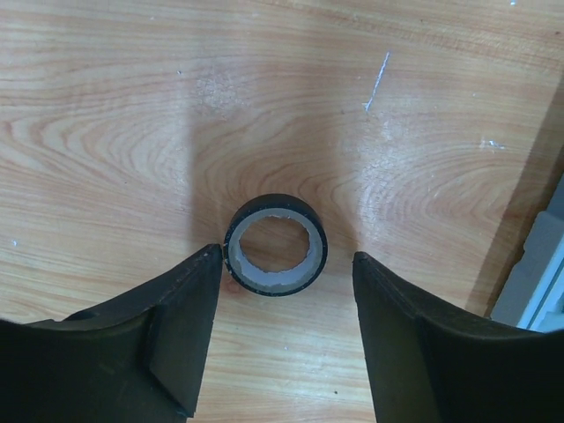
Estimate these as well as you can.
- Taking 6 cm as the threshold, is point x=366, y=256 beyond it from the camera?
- Yep
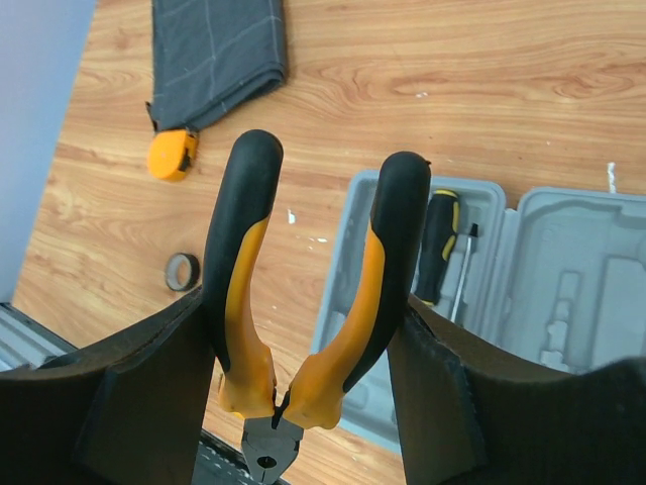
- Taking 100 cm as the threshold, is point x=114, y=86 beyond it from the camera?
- Nope
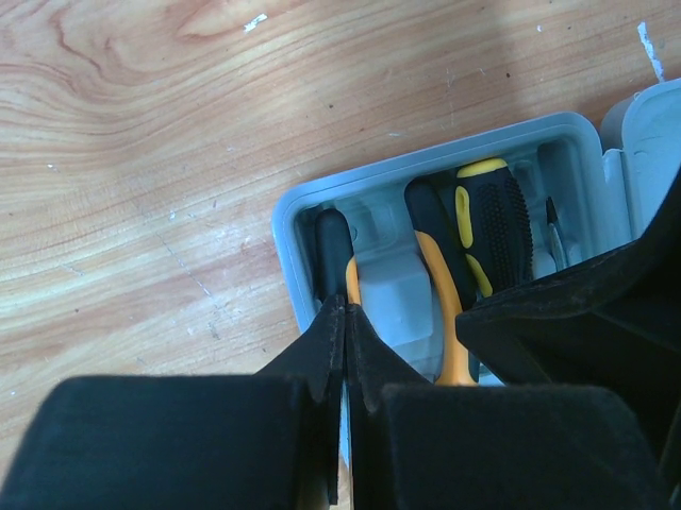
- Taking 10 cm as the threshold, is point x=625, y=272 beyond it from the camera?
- Nope
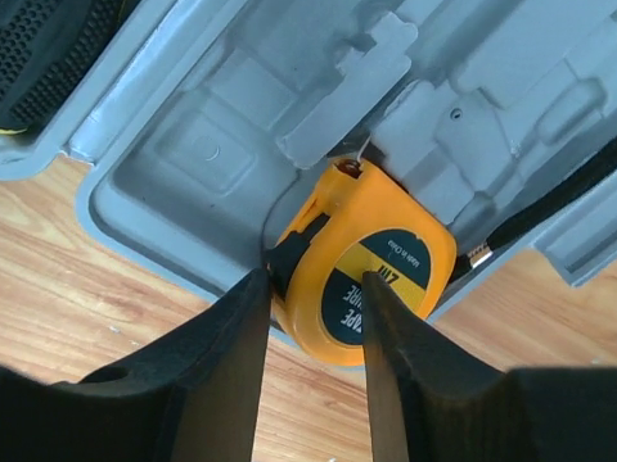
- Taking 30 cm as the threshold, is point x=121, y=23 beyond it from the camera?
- Nope
